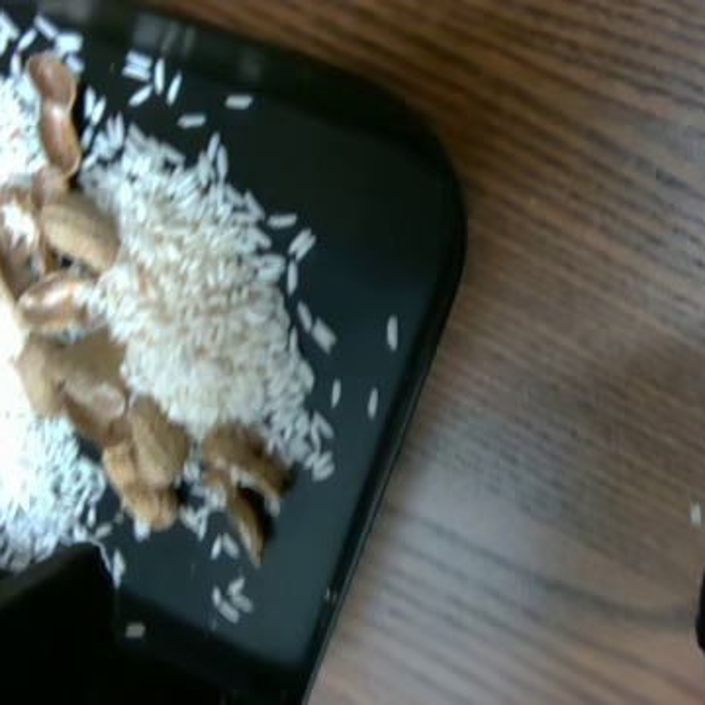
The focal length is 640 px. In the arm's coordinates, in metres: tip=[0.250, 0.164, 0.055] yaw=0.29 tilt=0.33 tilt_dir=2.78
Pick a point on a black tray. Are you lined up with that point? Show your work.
Black tray: pixel (337, 157)
Going straight down, the gripper lands at: (472, 434)
Error right in the image ~ -0.031 m
Error up in the image ~ 0.064 m
Image right, in the arm's axes = (cos(yaw), sin(yaw)) = (cos(0.29), sin(0.29)) = (0.958, 0.286)
Image up, in the arm's axes = (-sin(yaw), cos(yaw)) = (-0.286, 0.958)
Move = error right * image right + error up * image up = -0.031 * (0.958, 0.286) + 0.064 * (-0.286, 0.958) = (-0.048, 0.052) m
New position = tip + move = (0.250, 0.164) + (-0.048, 0.052) = (0.202, 0.216) m
Length of the move = sqrt((-0.048)**2 + 0.052**2) = 0.071 m
Lined up (within 0.02 m)? 0.071 >= 0.02, so no
